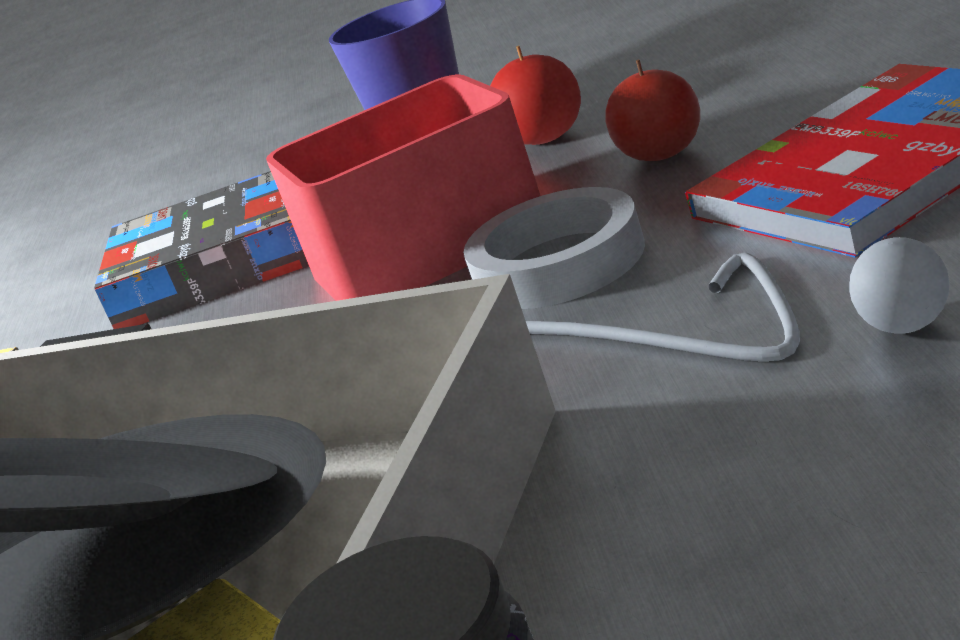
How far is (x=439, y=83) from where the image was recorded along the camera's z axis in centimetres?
91.0

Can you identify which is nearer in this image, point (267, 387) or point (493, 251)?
point (267, 387)

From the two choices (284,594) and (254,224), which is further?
(254,224)

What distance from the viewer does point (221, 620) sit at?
539mm

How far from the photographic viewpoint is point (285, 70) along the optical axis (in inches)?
56.05

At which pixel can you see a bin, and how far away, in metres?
(404, 189), 0.817 metres

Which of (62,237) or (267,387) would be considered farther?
(62,237)

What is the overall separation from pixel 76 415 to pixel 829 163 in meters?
0.429

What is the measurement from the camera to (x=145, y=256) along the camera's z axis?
3.082 feet

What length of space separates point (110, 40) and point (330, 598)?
1.594 m

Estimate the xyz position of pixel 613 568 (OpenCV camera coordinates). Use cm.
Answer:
(5.2, 9.7, 54.7)

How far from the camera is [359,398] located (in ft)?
2.244

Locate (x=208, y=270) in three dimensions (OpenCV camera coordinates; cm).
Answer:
(-17.8, -3.2, 92.1)

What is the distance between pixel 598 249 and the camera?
2.488 ft

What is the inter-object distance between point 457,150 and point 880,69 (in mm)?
301

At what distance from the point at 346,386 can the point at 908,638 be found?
308 millimetres

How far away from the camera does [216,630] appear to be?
53.4cm

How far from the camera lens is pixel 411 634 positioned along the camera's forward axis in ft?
1.256
